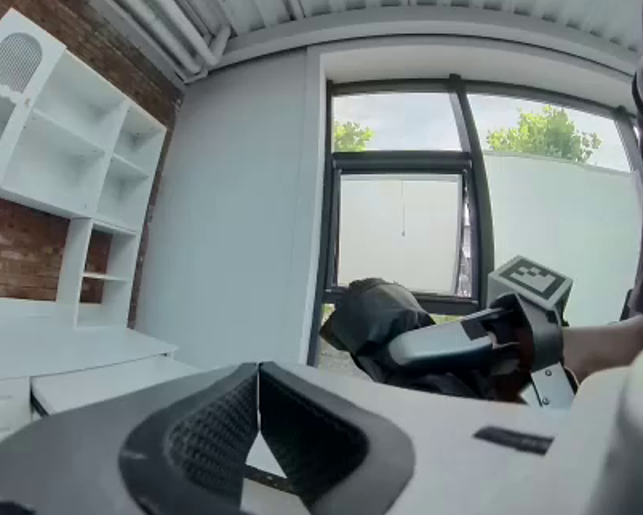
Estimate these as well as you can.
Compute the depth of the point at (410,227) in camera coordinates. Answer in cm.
159.2 cm.
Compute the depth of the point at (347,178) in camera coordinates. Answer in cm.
165.8 cm.
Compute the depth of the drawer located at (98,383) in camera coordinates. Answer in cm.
45.8 cm.
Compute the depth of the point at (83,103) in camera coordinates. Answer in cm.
73.2 cm.
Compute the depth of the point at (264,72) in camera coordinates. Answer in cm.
148.7 cm.
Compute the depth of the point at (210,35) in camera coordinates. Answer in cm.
137.8 cm.
